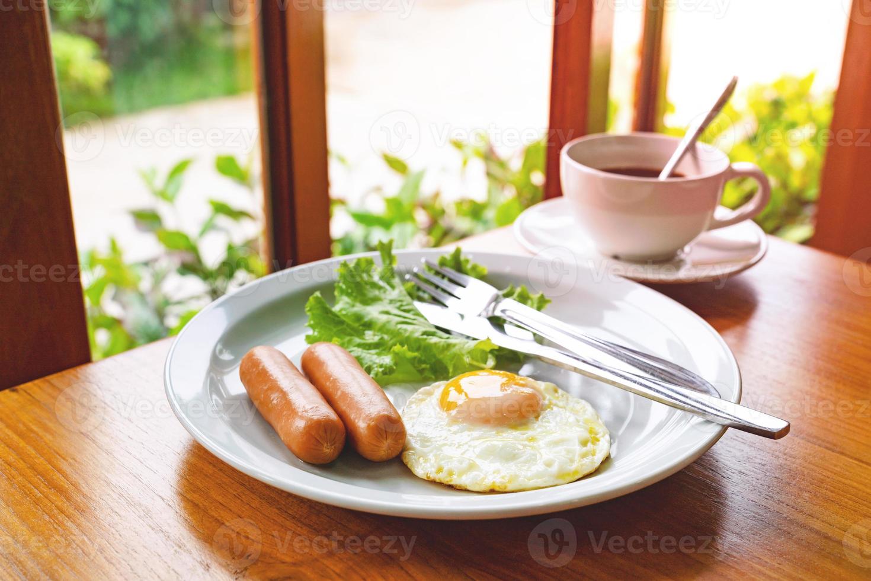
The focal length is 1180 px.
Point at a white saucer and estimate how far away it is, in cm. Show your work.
Pixel: (681, 269)
Endpoints: (514, 233), (761, 259)
Apparent size = √((761 - 514)² + (259 - 233)²) = 248 px
Real size ≈ 14.9 cm
Depth = focal length · real size / apparent size = 1180 · 14.9 / 248 = 70.9 cm
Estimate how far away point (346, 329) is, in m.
0.585
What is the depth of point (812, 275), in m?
0.703
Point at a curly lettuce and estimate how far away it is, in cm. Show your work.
Pixel: (398, 324)
Endpoints: (306, 303), (502, 350)
Apparent size = √((502 - 306)² + (350 - 303)²) = 202 px
Real size ≈ 10.0 cm
Depth = focal length · real size / apparent size = 1180 · 10.0 / 202 = 58.4 cm
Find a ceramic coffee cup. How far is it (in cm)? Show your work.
Pixel: (650, 198)
Endpoints: (562, 185), (767, 201)
Apparent size = √((767 - 562)² + (201 - 185)²) = 206 px
Real size ≈ 11.7 cm
Depth = focal length · real size / apparent size = 1180 · 11.7 / 206 = 67.0 cm
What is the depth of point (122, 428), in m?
0.527
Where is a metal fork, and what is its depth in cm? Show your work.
Pixel: (598, 369)
Endpoints: (409, 278), (783, 434)
Apparent size = √((783 - 409)² + (434 - 278)²) = 405 px
Real size ≈ 17.5 cm
Depth = focal length · real size / apparent size = 1180 · 17.5 / 405 = 51.0 cm
